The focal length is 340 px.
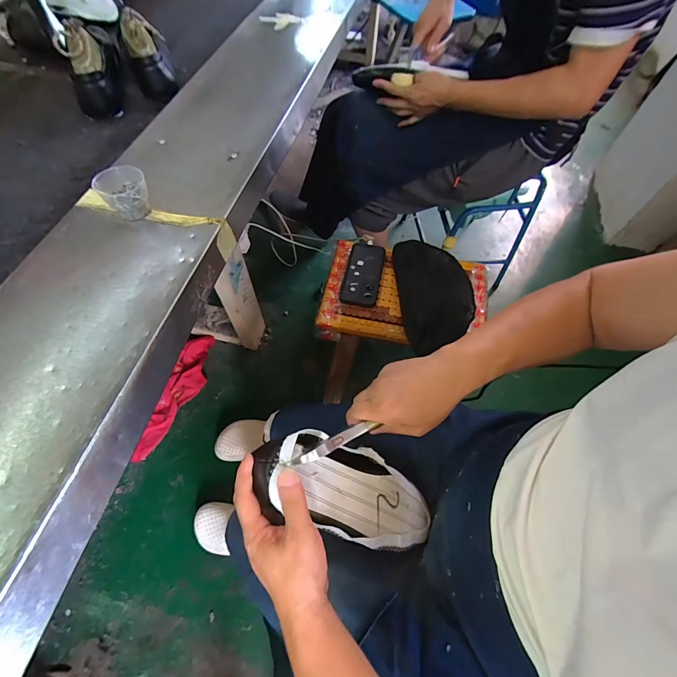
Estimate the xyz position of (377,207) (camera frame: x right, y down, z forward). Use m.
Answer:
(0.112, -0.372, 0.958)

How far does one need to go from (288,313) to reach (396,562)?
95.5cm

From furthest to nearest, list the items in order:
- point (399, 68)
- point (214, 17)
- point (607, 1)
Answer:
point (214, 17) → point (399, 68) → point (607, 1)

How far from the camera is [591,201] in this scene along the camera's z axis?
1.595 metres

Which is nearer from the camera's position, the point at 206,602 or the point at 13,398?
the point at 13,398

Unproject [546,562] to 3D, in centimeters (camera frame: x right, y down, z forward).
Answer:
(16.7, 18.1, 27.1)

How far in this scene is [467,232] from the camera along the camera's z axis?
1529 mm

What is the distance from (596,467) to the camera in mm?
273

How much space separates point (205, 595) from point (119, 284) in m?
0.826

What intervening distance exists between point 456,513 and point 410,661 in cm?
15.1

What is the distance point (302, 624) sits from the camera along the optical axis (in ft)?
0.926

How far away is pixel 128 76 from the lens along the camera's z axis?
715mm

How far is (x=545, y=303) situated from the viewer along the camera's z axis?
393 mm

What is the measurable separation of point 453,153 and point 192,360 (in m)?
0.973

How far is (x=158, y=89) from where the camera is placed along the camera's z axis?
687 millimetres

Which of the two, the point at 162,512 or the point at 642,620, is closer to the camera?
the point at 642,620

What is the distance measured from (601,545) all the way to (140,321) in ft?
1.620

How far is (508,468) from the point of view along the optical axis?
1.112ft

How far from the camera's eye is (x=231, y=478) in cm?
101.2

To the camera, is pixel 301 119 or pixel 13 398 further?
pixel 301 119

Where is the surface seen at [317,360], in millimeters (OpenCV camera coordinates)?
(-73, 74, 1156)

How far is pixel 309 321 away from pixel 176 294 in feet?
2.661

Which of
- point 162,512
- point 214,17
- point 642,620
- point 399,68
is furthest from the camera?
point 214,17
